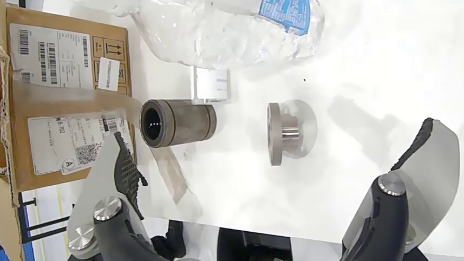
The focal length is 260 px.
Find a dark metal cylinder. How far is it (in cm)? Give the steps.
Location: (168, 122)
Edge pixels: (140, 123), (215, 123)
Size in pixels = 215 - 140 = 75 px
Real size ~ 8.0 cm
Depth = focal length * real size / size in pixels = 260 * 8.0 / 75 = 27.7 cm
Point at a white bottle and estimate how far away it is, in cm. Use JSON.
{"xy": [207, 2], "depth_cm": 13.8}
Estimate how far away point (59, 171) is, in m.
0.353
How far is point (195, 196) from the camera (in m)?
0.341
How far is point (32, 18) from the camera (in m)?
0.337
